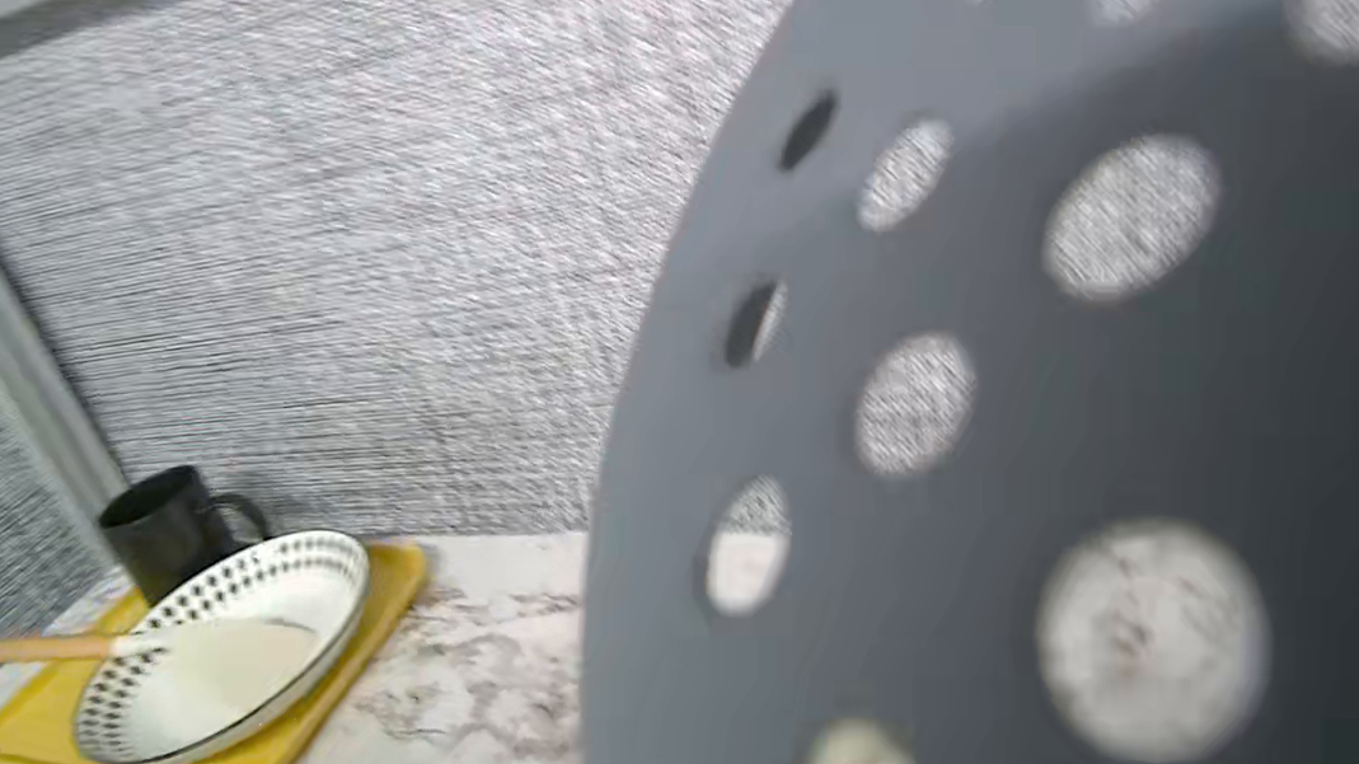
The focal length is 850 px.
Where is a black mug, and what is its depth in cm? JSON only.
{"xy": [164, 524], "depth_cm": 70.6}
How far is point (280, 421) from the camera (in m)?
0.785
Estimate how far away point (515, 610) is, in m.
0.638
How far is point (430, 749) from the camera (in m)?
0.546
